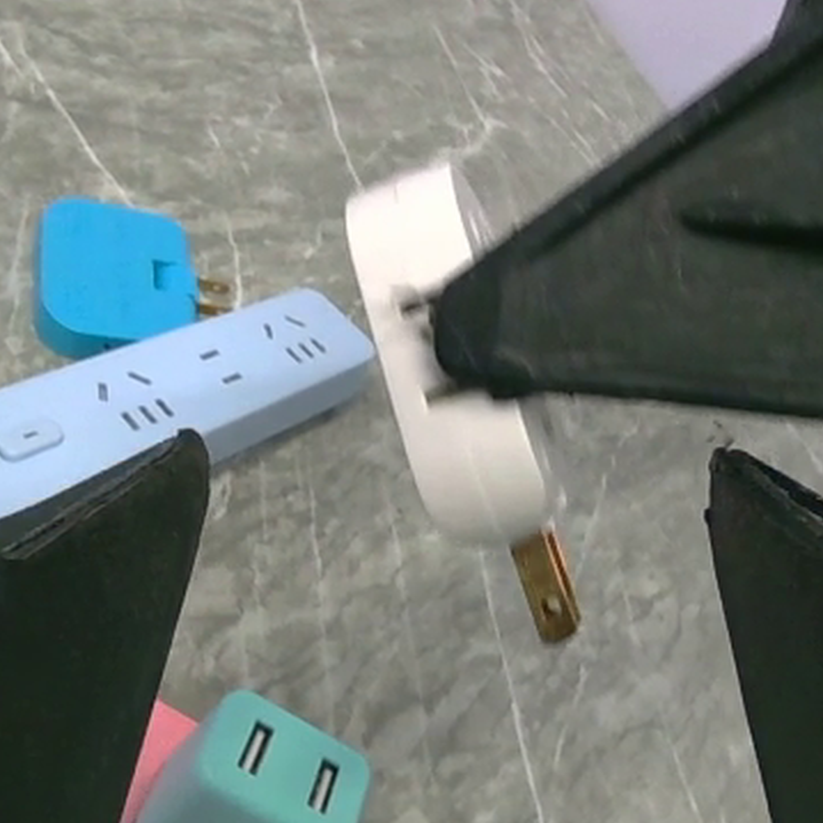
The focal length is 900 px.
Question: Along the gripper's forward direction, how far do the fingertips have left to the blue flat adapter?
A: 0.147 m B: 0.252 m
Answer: A

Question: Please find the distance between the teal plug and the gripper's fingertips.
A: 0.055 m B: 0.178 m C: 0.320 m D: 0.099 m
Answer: D

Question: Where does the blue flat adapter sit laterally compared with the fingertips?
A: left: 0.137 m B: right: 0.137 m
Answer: A

